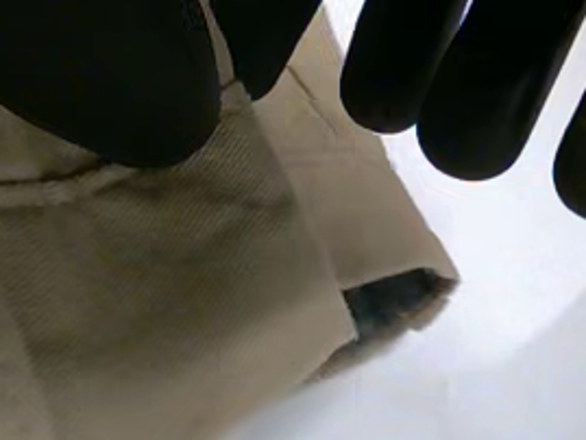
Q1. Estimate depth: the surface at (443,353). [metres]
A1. 0.267 m

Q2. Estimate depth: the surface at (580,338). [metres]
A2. 0.333 m

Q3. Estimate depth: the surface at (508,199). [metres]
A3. 0.347 m

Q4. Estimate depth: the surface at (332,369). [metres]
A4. 0.230 m

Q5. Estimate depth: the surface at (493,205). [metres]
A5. 0.334 m

